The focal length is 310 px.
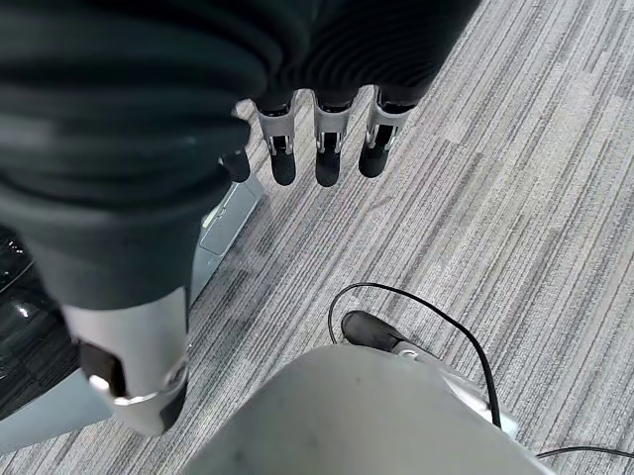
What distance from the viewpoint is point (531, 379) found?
563 millimetres

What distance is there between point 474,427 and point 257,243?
584 mm

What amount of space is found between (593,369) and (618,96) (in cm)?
54.7

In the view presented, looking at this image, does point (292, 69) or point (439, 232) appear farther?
point (439, 232)

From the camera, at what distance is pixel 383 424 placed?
0.119 meters

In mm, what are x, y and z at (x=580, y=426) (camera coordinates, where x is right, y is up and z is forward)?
(483, -301, 537)

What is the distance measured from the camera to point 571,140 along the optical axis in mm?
624

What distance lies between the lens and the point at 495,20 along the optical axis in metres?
0.701

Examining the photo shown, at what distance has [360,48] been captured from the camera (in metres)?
0.074

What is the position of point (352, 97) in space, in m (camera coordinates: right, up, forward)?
(0.021, 0.064, 0.129)

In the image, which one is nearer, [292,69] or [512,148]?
[292,69]

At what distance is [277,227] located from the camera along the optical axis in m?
0.681

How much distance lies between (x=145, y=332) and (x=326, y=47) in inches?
2.92

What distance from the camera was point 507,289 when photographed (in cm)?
59.3

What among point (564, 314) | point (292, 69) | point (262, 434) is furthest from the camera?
point (564, 314)

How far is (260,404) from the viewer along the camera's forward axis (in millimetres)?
138

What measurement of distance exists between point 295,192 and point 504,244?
1.415 feet

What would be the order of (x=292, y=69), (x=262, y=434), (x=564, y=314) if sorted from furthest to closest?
(x=564, y=314)
(x=262, y=434)
(x=292, y=69)

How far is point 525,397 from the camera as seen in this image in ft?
1.835

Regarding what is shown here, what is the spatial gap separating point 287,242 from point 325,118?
0.524 metres

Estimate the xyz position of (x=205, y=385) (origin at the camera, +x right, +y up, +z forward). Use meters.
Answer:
(-0.196, -0.269, 0.637)

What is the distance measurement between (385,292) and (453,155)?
0.321 m
